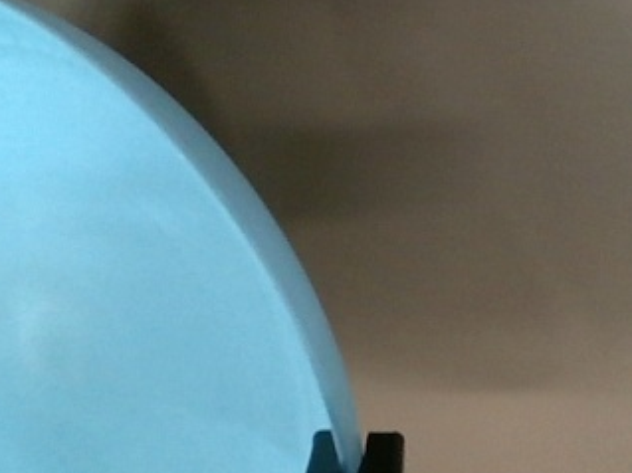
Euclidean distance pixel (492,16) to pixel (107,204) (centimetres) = 12
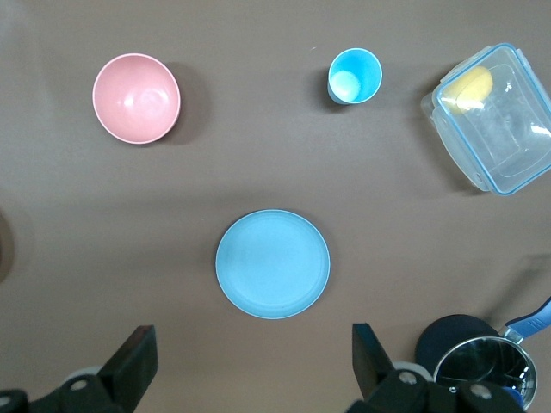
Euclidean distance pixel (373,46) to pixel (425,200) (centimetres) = 27
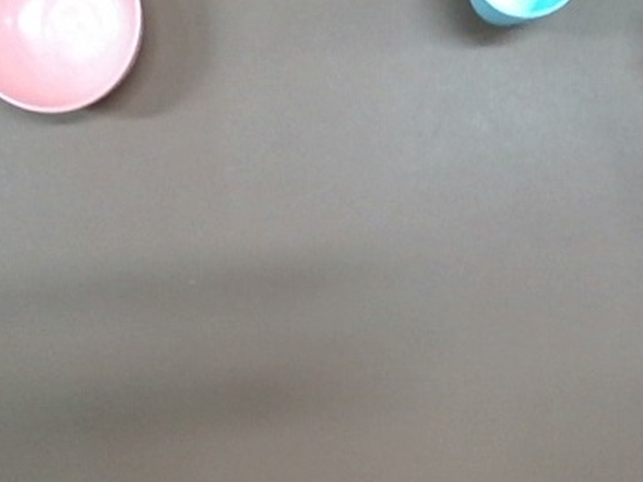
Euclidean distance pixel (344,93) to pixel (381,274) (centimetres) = 14
